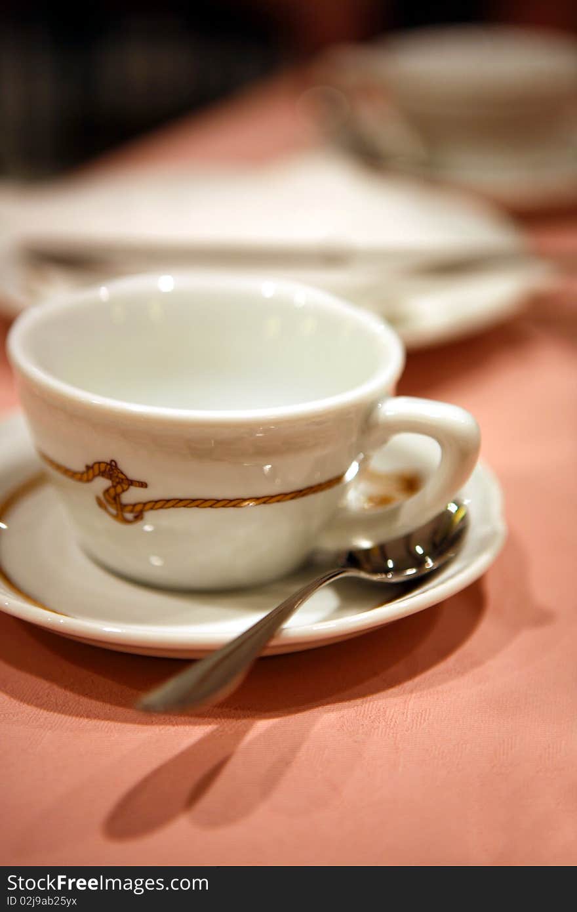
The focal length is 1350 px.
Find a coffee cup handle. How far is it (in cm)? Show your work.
Position in the image: (436, 485)
Edge pixels: (348, 547), (456, 407)
Span in pixels = sqrt((456 - 348)^2 + (547 - 407)^2) = 177 px
True span ≈ 4.1 cm
Depth = focal length * true span / span in pixels = 1350 * 4.1 / 177 = 31.3 cm
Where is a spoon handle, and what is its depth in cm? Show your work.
Position in the image: (230, 659)
Edge pixels: (147, 711), (350, 567)
Span in pixels = sqrt((350 - 147)^2 + (711 - 567)^2) = 249 px
True span ≈ 4.8 cm
Depth = focal length * true span / span in pixels = 1350 * 4.8 / 249 = 26.0 cm
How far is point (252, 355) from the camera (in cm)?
36.9
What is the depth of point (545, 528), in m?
0.37
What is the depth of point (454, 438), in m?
0.31
